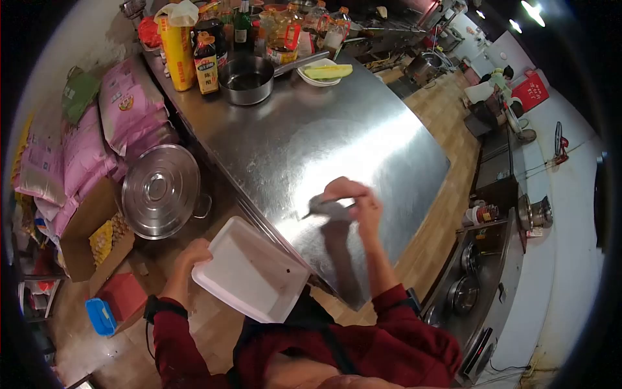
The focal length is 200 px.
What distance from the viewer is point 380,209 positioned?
16.56 inches

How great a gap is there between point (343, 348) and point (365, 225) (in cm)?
26.4

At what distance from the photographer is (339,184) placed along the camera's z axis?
457mm

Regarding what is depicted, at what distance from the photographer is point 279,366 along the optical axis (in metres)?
0.192

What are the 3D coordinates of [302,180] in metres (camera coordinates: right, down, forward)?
(-0.011, -0.059, 0.530)

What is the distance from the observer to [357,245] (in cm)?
51.7

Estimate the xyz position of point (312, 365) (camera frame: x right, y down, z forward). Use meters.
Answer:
(0.009, 0.202, 0.186)

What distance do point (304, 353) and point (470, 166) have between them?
307.5 cm

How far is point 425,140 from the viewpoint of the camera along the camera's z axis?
2.380 feet

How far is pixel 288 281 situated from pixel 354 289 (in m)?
0.259

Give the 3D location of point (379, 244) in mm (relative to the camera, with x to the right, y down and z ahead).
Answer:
(159, 90, 402)

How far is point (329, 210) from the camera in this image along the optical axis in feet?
1.734

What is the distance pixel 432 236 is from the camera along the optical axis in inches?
62.43

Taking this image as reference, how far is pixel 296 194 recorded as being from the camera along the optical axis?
51.6cm

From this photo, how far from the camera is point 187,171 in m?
0.760
